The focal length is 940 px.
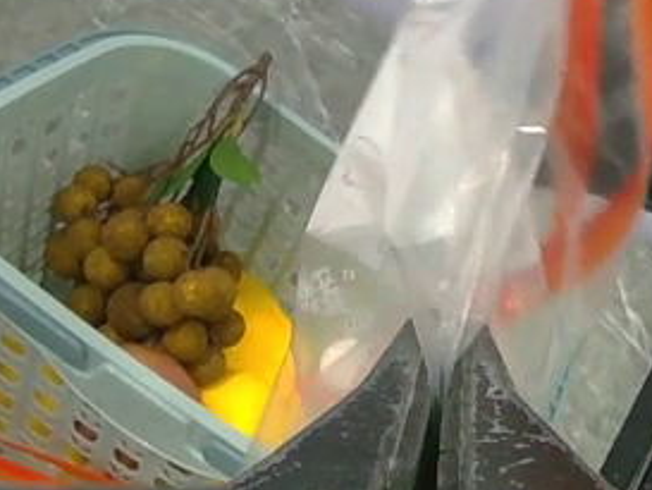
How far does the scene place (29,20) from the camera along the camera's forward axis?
75.9 centimetres

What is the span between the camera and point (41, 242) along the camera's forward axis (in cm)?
53.8

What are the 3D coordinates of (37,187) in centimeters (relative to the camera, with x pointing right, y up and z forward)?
(-14.4, 3.0, 50.7)

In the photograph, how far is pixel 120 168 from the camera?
21.78 inches

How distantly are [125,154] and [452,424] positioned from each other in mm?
474

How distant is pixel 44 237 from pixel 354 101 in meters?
0.382

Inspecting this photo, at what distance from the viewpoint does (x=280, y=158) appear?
1.759 feet

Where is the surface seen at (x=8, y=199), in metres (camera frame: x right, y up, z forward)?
(-0.152, 0.023, 0.489)

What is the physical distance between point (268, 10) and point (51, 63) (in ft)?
1.497

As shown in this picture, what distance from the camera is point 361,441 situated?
9.3 cm

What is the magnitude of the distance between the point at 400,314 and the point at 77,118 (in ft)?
1.302

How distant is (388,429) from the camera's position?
9.6cm

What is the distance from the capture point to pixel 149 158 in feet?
1.832

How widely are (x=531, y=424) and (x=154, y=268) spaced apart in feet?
1.272

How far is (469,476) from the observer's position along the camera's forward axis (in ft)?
0.270

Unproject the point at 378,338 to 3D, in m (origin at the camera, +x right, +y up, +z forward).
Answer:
(0.008, -0.014, 0.141)

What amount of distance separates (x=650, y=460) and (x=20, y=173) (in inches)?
19.13

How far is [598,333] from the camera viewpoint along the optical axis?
2.502ft
